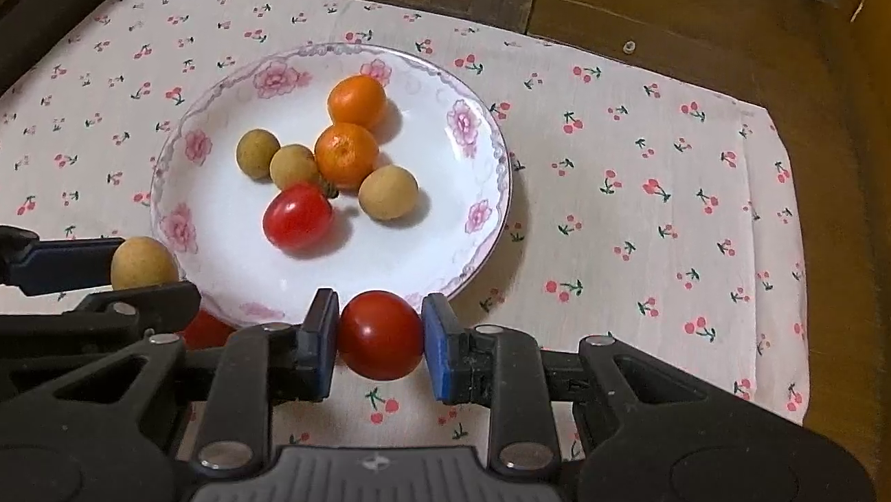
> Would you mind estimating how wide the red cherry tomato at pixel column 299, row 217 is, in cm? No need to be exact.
4 cm
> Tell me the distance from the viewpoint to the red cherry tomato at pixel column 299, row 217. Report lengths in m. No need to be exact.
0.24 m
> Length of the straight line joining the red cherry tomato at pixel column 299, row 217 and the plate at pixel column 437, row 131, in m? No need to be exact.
0.10 m
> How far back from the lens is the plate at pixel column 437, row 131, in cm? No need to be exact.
29 cm
